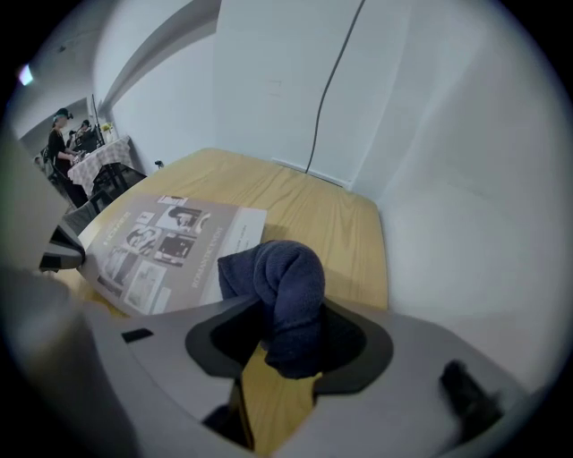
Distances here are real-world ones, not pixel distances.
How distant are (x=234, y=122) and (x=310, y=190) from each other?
49.5 cm

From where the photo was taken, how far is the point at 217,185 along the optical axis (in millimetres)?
277

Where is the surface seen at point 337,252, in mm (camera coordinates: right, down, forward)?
(83, 43, 216)

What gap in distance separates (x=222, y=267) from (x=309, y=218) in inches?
7.21

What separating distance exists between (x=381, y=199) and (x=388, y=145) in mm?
165

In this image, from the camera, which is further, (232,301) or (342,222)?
(342,222)

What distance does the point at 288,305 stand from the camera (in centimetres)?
7.6

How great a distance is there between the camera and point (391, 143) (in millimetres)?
301

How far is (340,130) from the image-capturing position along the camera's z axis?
1.239 feet

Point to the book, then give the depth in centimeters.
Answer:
(166, 241), 12.9 centimeters

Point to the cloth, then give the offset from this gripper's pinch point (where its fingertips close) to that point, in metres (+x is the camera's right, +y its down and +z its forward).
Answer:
(281, 286), offset (0.002, -0.012, -0.020)

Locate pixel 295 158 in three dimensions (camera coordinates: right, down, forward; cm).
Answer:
(2.9, -27.2, 50.3)

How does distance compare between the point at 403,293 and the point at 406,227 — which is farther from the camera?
the point at 406,227

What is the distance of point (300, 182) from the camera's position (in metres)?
0.345

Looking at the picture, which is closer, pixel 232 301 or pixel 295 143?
pixel 232 301

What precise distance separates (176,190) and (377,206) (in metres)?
0.537

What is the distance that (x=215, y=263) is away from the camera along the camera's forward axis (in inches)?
5.08

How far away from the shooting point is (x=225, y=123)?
49.7cm

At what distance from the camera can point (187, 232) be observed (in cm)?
14.4
